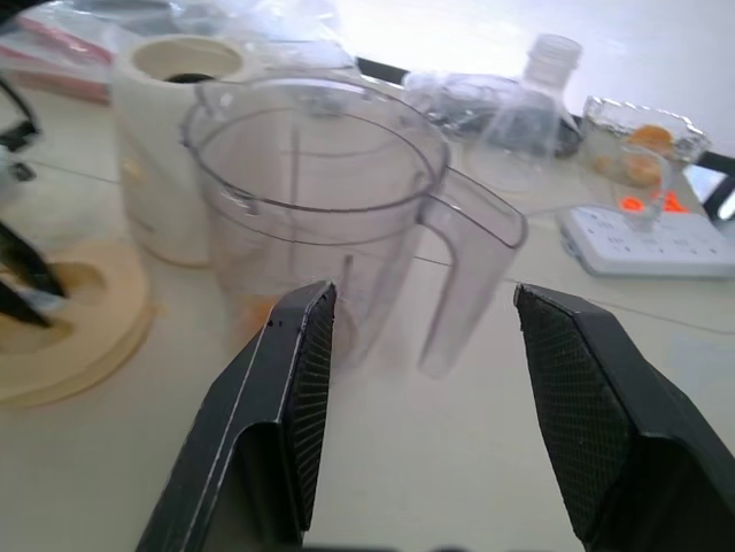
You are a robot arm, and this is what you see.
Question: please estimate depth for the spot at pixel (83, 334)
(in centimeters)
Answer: 30.1

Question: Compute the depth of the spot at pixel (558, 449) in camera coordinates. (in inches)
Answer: 3.0

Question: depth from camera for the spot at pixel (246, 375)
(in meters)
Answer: 0.065

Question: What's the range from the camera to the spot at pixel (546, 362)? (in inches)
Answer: 3.3

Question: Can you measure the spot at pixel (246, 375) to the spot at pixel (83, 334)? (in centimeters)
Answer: 29.4

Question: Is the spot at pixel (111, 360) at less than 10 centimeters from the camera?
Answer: no

